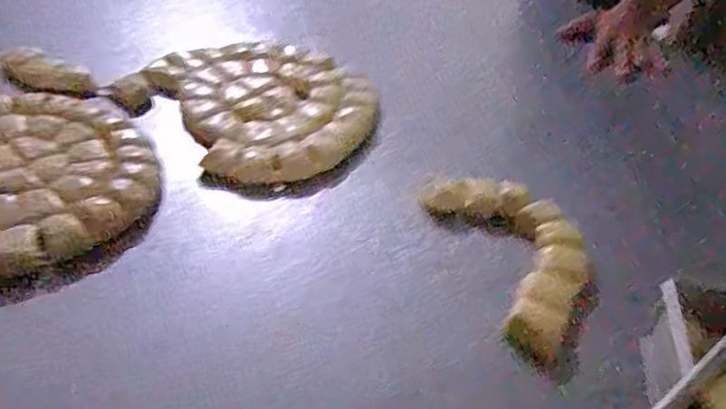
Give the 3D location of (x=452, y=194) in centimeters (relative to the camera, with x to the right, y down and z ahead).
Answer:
(9.8, -1.0, 67.7)

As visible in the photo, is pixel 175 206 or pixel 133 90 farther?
pixel 133 90

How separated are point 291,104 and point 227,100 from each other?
7.9 centimetres

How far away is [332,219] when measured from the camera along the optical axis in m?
0.637

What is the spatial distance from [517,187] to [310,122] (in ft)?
0.838

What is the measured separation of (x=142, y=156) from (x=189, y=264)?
0.502ft

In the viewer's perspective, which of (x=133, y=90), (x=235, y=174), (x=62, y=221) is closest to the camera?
(x=62, y=221)

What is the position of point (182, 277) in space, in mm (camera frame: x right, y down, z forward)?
(-164, 66, 561)

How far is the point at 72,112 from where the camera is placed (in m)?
0.708

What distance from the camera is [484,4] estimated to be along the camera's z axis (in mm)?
1001

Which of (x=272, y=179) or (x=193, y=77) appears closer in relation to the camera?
(x=272, y=179)

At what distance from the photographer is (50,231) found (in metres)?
0.580

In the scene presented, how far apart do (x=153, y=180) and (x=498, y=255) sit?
1.180 feet

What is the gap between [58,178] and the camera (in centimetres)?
61.4

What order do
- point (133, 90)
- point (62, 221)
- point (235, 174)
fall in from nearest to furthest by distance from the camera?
1. point (62, 221)
2. point (235, 174)
3. point (133, 90)

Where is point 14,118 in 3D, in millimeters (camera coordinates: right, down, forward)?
(-397, -98, 702)

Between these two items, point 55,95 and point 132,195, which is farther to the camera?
point 55,95

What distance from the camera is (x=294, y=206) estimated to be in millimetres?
650

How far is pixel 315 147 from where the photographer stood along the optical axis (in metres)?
0.713

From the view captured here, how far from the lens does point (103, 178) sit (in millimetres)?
619

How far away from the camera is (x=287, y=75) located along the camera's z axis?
2.712 ft

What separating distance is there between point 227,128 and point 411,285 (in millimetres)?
296

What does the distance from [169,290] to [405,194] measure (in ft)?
0.896
